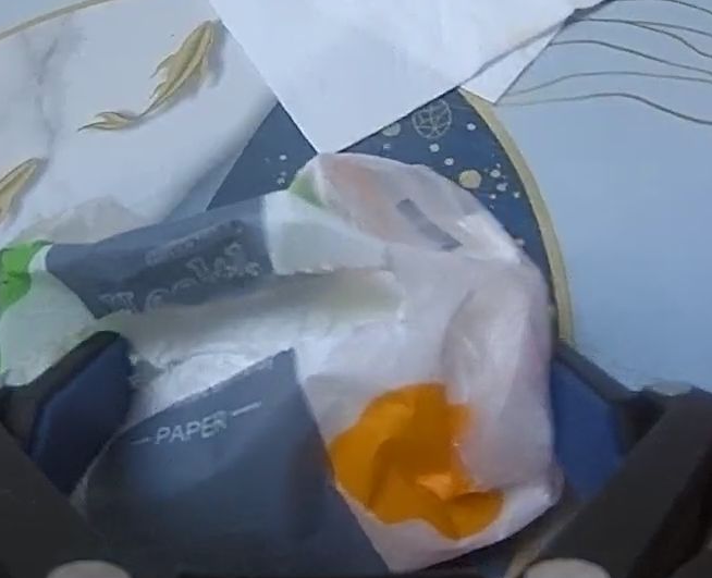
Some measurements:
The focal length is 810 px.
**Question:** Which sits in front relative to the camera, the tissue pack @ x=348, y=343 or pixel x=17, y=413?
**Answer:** Pixel x=17, y=413.

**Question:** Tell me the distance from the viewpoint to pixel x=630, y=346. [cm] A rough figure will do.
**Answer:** Around 17 cm.

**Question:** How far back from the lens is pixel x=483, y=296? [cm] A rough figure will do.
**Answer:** Around 13 cm.

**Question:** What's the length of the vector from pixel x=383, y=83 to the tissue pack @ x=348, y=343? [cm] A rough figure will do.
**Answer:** Around 11 cm.

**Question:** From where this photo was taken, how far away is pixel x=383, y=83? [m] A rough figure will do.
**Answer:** Around 0.22 m.

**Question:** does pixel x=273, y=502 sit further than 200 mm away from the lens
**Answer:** Nope.

